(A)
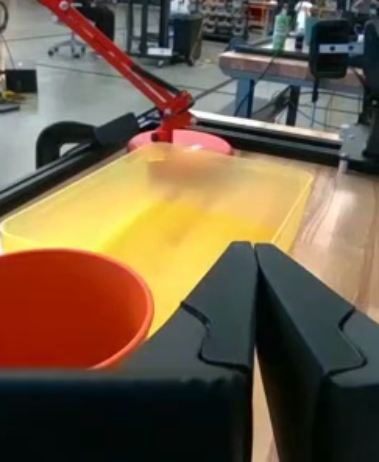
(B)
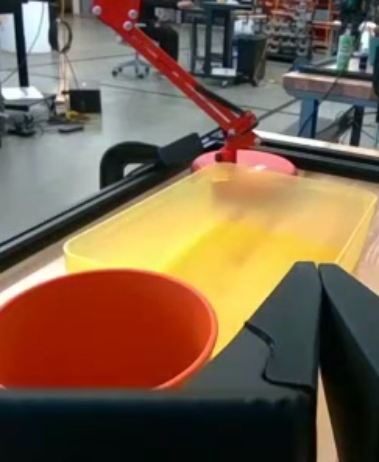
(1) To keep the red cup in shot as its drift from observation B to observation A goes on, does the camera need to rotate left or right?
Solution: left
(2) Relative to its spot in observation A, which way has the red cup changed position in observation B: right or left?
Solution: right
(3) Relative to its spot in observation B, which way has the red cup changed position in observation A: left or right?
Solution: left
